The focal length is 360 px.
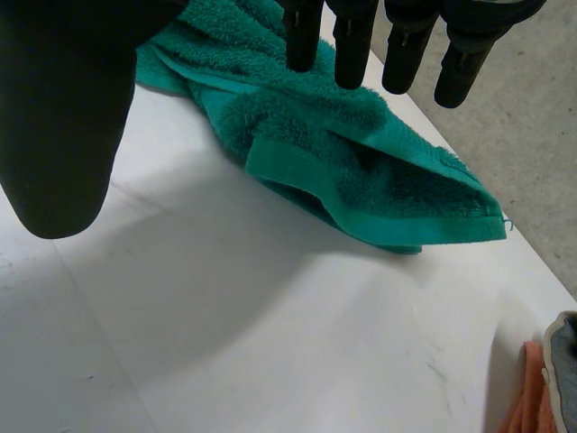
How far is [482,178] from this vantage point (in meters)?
0.530

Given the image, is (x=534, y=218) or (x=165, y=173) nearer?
(x=165, y=173)

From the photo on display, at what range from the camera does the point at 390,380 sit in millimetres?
199

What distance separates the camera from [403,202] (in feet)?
0.776

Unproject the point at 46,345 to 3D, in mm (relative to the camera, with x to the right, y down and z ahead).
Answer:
(-80, 44, 118)

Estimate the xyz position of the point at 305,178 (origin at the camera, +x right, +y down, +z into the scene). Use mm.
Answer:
(12, -21, 209)

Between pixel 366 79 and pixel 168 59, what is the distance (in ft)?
1.152

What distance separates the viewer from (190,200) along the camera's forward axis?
0.184 meters

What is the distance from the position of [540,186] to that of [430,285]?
34.0cm

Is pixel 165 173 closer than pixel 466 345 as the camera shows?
Yes

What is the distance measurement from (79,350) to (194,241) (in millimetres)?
66

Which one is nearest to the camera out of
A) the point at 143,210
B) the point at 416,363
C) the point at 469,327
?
the point at 143,210

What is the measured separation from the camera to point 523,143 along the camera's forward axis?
48.9cm

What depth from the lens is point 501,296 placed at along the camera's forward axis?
0.343m

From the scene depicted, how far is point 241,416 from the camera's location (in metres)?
0.141

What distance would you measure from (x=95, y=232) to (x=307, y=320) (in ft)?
0.361

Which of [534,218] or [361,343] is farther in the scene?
[534,218]

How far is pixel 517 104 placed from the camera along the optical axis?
480 mm

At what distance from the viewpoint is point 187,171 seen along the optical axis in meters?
0.193

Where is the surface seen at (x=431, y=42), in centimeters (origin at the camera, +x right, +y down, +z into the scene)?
(21.7, -25.4, 52.4)

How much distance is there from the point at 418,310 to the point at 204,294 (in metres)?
0.158

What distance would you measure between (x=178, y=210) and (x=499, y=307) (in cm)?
30.9

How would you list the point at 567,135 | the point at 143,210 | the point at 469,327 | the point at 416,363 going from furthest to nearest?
the point at 567,135
the point at 469,327
the point at 416,363
the point at 143,210
